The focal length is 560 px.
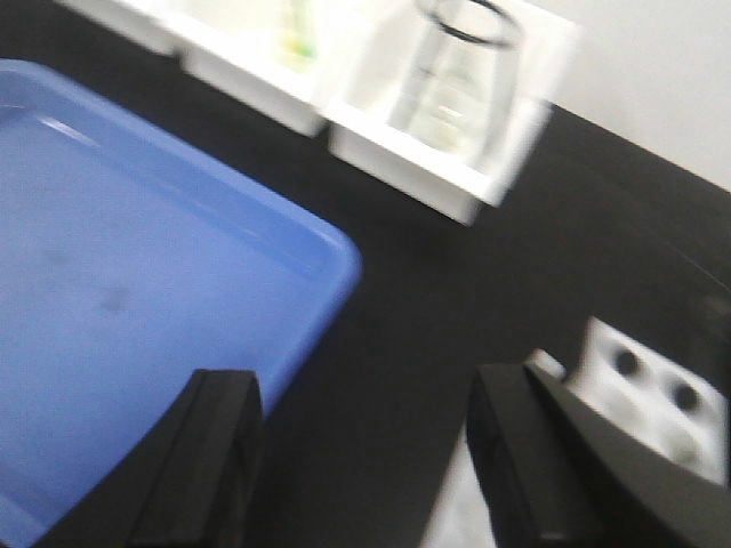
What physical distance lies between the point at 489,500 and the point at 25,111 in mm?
484

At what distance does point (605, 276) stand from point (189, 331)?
0.359 meters

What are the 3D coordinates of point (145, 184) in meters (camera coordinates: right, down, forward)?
(-0.168, -0.058, 0.436)

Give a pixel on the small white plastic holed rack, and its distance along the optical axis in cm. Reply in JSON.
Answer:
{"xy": [653, 392], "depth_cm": 43.8}

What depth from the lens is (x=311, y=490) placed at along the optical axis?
327 mm

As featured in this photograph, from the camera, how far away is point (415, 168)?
46.5cm

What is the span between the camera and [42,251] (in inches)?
15.13

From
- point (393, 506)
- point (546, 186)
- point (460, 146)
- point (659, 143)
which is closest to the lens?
point (393, 506)

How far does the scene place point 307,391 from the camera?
1.200ft

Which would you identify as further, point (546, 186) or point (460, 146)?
point (546, 186)

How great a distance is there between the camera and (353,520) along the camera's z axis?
32.1cm

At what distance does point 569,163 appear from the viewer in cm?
61.1

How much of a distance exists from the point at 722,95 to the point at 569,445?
0.633 meters

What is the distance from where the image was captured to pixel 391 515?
32.7 cm

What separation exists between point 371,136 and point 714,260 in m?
0.370

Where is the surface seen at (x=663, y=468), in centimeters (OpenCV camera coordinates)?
(4.0, 2.8, 7.6)

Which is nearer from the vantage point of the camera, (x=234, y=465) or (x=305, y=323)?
(x=234, y=465)

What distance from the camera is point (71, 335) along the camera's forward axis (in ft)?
1.150
